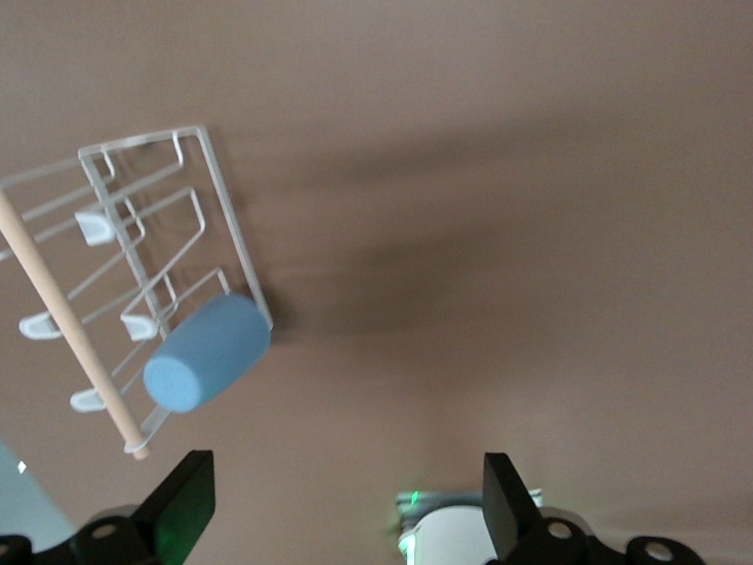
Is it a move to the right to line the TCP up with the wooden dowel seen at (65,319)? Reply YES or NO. NO.
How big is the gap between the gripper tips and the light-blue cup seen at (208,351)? 10.4 inches.
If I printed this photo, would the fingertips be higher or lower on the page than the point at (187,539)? Higher.
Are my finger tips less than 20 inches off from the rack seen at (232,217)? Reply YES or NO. YES.
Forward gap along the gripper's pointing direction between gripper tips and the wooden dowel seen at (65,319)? 6.5 inches.
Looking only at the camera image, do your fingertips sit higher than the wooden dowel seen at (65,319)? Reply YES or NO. NO.
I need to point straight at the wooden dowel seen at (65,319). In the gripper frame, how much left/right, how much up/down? 8.6 inches left / 1.0 inches up.
